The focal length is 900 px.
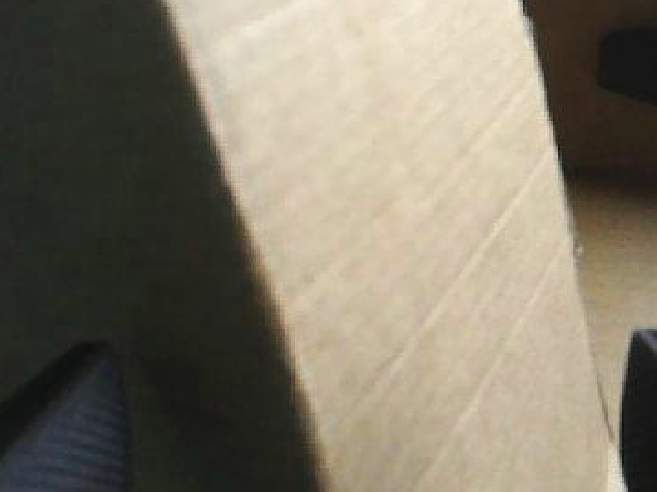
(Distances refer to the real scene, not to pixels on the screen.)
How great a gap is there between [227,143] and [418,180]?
0.04m

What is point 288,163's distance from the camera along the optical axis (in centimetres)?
10.9

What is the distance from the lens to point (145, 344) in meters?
0.12

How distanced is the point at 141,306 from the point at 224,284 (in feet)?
0.05

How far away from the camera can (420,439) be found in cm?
13.6

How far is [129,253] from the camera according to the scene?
116 millimetres

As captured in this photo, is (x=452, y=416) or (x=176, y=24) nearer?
(x=176, y=24)

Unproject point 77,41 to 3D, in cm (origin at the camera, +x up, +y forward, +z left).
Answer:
(2.3, 10.3, 2.9)

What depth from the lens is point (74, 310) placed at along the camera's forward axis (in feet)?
0.42

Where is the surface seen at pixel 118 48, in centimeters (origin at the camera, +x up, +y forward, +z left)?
(2.2, 10.0, 2.3)

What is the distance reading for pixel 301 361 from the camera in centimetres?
11.2

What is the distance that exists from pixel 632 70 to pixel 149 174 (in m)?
0.35

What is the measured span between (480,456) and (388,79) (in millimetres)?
65

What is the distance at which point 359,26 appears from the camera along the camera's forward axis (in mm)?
120

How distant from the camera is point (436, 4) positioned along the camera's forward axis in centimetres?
13.7

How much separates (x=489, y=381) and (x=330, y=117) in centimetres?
6.1

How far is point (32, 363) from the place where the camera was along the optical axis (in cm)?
14.2

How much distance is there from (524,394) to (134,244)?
0.271 ft

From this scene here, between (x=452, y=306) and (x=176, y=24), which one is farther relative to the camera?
(x=452, y=306)

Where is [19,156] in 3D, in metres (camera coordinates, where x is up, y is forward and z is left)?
(0.012, 0.120, 0.040)
